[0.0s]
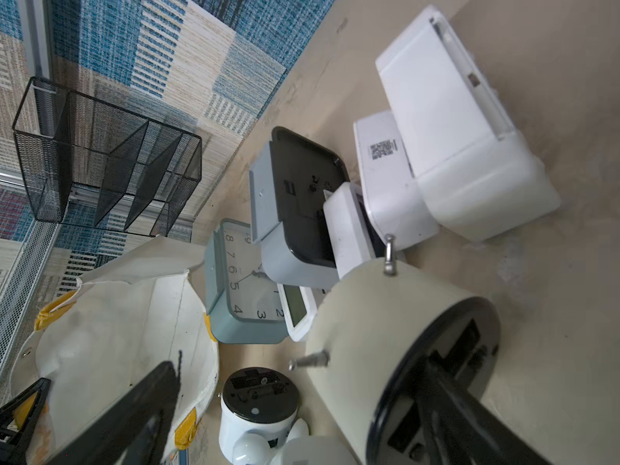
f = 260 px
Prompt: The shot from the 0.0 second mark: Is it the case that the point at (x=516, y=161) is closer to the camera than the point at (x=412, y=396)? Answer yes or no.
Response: no

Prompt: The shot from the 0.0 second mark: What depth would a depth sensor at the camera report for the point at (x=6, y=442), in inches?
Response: 12.4

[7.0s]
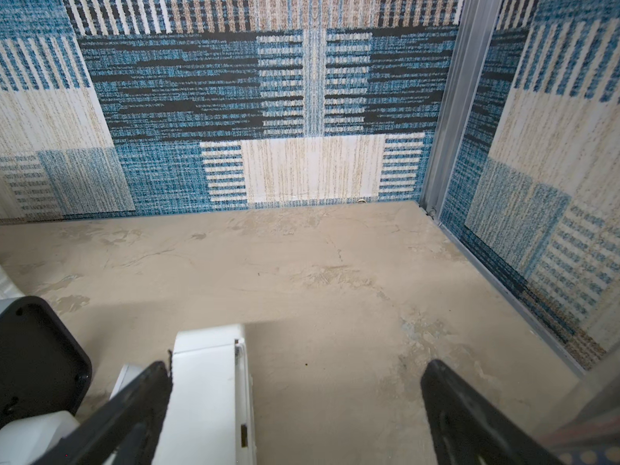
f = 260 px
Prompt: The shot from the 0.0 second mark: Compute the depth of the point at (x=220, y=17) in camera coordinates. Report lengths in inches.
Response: 17.8

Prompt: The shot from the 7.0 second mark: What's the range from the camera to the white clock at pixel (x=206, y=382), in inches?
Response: 6.0

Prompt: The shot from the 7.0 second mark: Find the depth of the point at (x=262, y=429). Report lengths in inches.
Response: 7.6

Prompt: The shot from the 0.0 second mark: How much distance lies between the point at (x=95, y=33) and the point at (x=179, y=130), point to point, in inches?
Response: 8.0

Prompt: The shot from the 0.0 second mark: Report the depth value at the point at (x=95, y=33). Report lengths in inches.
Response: 17.5

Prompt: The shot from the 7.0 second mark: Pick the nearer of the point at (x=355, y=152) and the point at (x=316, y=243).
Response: point at (x=316, y=243)

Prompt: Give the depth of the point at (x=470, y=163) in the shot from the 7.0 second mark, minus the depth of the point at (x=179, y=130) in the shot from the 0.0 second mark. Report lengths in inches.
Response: -6.7

